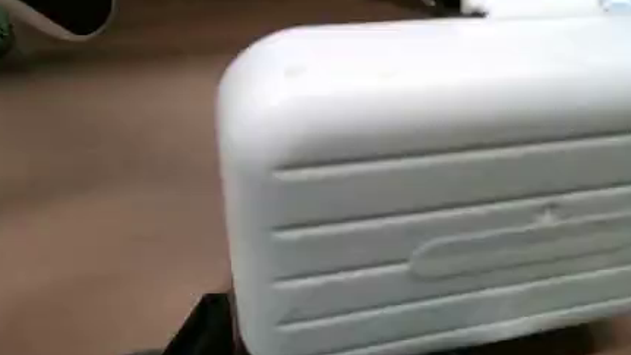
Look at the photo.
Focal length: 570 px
| Cam-frame fingertip up/down to face the medicine box at (516, 189) | up |
| the medicine box at (516, 189) horizontal offset from tool tip | right 0.035 m |
